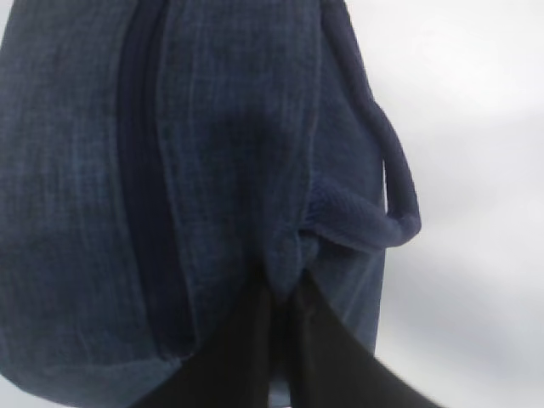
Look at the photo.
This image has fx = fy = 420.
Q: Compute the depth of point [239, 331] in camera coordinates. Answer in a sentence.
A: Point [239, 331] is at a depth of 3.3 inches.
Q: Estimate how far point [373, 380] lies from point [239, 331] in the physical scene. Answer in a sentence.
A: The actual distance between point [239, 331] and point [373, 380] is close to 1.1 inches.
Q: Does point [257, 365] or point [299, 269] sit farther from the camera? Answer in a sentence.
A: Given point [257, 365] and point [299, 269], the farther one from the lens is point [299, 269].
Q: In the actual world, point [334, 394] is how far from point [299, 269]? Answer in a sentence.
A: The real-world distance between point [334, 394] and point [299, 269] is approximately 1.8 inches.
